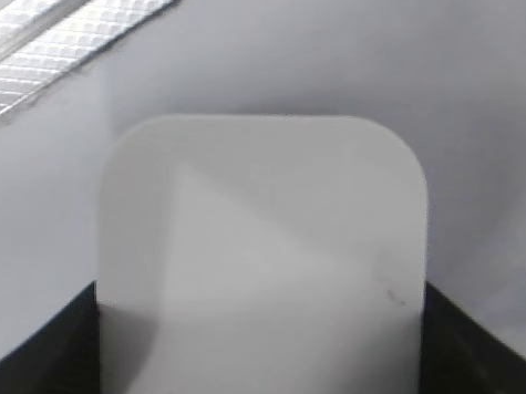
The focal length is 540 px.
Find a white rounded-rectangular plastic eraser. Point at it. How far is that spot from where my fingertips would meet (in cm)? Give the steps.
Where the fingertips would meet: pixel (256, 312), depth ≈ 12.1 cm
White rounded-rectangular plastic eraser: pixel (263, 238), depth ≈ 9.8 cm
Forward = object depth - fingertip depth = 9.8 - 12.1 = -2.3 cm
Right of the fingertips ≈ 0.1 cm
Down from the fingertips ≈ -1.8 cm
Distance = sqrt(forward^2 + right^2 + down^2) = sqrt((-2.3)^2 + 0.1^2 + (-1.8)^2) = 2.9 cm
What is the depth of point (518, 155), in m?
0.12
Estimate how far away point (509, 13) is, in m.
0.12
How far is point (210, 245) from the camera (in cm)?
9.9
